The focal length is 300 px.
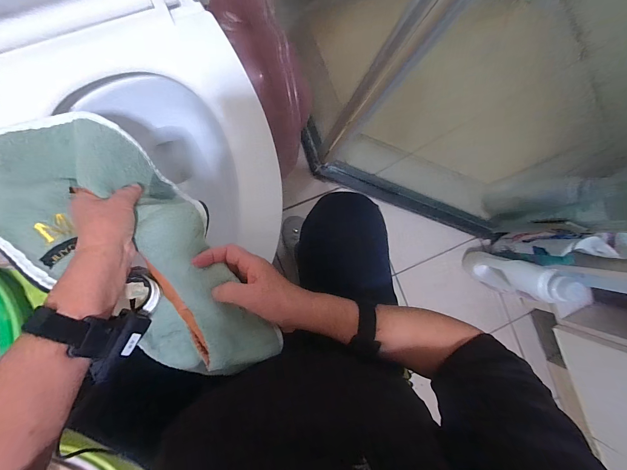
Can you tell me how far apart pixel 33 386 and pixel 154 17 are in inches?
16.74

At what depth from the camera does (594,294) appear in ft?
2.449

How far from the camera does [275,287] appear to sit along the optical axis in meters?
0.321

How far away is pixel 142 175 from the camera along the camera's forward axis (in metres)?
0.393

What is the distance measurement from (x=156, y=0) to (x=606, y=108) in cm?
116.4

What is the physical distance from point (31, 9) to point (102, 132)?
17.9cm

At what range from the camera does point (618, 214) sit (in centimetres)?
85.6

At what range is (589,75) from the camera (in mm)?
897

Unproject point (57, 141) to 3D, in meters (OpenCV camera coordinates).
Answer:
(-0.321, -0.118, 0.371)

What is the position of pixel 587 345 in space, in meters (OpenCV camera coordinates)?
(0.673, 0.272, 0.726)

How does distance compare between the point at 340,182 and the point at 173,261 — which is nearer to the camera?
the point at 173,261

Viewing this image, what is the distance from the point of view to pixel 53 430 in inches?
9.32

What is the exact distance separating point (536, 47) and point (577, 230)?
69.1 cm

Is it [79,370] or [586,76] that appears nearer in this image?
[79,370]

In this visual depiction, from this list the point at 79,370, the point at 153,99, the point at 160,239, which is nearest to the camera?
the point at 79,370

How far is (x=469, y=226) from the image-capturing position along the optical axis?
0.821m

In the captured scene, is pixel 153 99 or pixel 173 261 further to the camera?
pixel 153 99

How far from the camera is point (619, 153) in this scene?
84.0cm

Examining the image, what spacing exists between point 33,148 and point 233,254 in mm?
278

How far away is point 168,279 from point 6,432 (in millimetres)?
172

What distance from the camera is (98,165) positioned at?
33.9 cm

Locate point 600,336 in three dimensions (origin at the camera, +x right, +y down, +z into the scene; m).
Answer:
(0.676, 0.239, 0.696)

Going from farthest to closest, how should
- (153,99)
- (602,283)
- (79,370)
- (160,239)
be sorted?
(602,283) → (153,99) → (160,239) → (79,370)
